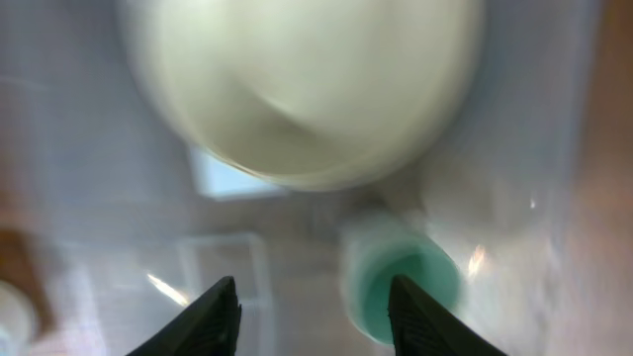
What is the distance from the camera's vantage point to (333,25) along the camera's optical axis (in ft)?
0.785

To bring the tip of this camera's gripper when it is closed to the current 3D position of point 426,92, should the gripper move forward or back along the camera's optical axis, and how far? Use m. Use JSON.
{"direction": "forward", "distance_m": 0.112}

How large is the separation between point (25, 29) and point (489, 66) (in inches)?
15.26

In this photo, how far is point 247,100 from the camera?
25.7cm

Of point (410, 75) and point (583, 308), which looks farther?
point (583, 308)

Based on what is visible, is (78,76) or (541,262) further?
(541,262)

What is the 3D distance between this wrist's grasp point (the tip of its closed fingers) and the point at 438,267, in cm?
15.8

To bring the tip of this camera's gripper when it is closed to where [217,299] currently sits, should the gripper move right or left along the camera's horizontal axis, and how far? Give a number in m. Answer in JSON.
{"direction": "left", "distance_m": 0.023}

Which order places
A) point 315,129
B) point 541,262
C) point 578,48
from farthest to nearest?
point 541,262 → point 578,48 → point 315,129

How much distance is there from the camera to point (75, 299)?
31.5 cm

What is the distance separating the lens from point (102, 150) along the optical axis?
0.922 feet

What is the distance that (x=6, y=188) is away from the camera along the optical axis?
284 millimetres

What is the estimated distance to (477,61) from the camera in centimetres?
28.3

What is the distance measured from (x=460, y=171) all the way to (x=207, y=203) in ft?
0.796

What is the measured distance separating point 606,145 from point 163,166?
424mm

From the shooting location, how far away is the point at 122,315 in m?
0.324

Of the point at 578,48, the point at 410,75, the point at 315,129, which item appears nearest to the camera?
the point at 410,75

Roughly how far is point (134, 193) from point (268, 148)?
0.472 ft

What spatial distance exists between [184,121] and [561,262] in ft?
1.304

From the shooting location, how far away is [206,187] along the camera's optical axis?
0.970 ft

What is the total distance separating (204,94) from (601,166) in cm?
38.0

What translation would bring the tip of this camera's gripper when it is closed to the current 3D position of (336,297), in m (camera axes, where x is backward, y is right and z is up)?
(-0.239, 0.020, -0.089)

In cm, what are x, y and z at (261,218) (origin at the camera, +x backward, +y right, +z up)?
(-30.6, -5.4, -3.7)

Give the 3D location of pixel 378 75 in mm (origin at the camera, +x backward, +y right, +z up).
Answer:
(-238, 45, 77)

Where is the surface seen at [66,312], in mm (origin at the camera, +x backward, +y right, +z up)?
(-319, -252, -134)

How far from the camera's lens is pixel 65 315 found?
1.047 feet

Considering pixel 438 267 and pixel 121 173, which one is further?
pixel 121 173
